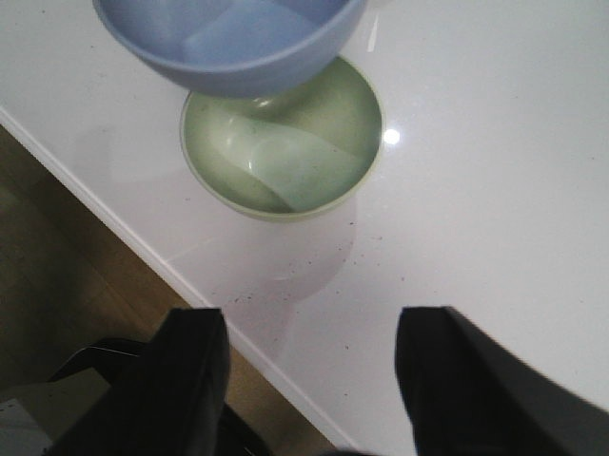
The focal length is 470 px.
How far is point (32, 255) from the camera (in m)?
1.24
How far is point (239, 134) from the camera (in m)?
0.35
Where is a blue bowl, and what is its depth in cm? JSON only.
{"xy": [221, 47], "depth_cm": 30.3}
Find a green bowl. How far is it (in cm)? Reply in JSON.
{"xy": [284, 156], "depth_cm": 35.2}
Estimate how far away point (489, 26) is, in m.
0.42
